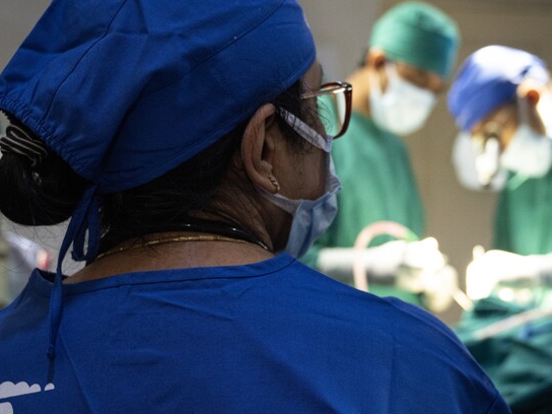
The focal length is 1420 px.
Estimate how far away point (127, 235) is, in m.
1.17
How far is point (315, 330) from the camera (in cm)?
108.8
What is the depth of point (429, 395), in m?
1.11
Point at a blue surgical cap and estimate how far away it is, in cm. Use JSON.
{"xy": [155, 60], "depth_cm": 109.6}
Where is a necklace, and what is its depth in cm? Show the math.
Position in the image: (166, 240)
Opposite edges: (97, 255), (264, 247)
Apparent size = √((264 − 97)² + (255 − 247)²) = 167 px
Real size ≈ 13.6 cm
Depth = focal length × real size ÷ apparent size = 1420 × 13.6 ÷ 167 = 115.6 cm
